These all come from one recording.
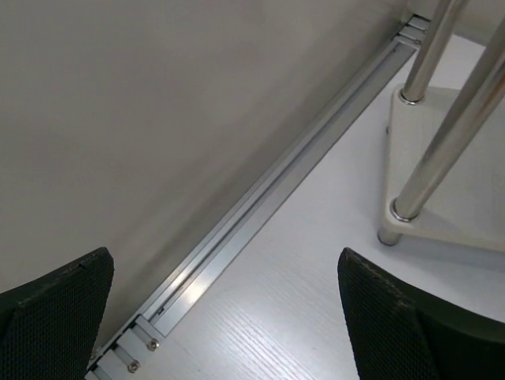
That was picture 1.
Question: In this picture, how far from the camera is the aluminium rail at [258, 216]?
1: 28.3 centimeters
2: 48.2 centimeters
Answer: 2

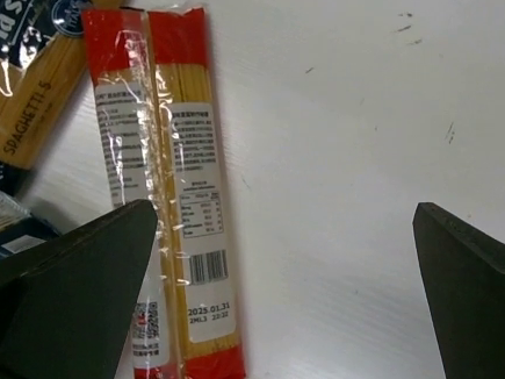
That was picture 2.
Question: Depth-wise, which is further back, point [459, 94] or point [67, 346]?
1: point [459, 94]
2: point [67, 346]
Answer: 1

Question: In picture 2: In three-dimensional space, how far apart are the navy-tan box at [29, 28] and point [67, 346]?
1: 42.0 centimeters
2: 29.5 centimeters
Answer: 2

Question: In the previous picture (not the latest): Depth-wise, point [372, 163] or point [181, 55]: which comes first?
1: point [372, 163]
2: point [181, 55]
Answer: 2

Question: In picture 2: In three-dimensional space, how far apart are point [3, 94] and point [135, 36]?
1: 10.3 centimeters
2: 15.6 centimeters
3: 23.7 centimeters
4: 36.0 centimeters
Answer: 1

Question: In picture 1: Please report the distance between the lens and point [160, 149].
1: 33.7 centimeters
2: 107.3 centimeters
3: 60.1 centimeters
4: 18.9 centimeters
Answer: 1

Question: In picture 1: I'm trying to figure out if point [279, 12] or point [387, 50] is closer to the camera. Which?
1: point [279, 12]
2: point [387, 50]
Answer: 1

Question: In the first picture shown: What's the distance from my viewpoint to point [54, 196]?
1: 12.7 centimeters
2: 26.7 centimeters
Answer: 2

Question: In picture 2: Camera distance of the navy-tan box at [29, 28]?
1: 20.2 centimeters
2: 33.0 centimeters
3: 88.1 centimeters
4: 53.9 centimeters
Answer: 2

